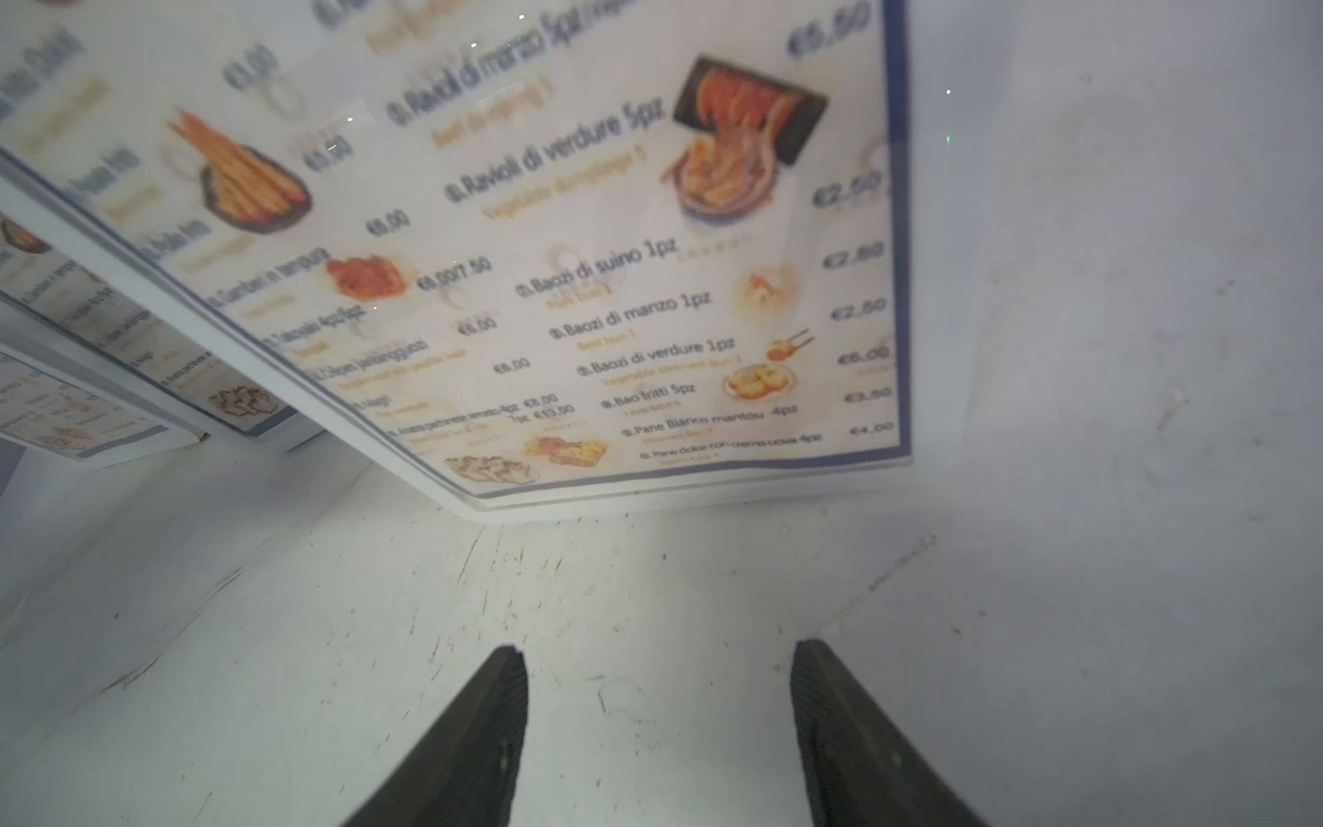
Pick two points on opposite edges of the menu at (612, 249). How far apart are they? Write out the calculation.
Physical size ~ 15.2 cm
Endpoints: (136, 249), (905, 249)
Size in the image = 905 - 136 = 769 px
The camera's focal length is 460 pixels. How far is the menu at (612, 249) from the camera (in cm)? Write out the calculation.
Distance = focal length * physical size / size in the image = 460 * 15.2 / 769 = 9.1 cm
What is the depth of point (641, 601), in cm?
15.0
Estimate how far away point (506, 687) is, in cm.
8.6
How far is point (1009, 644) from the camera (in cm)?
11.0
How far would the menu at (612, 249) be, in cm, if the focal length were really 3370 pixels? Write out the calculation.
Distance = focal length * physical size / size in the image = 3370 * 15.2 / 769 = 66.6 cm
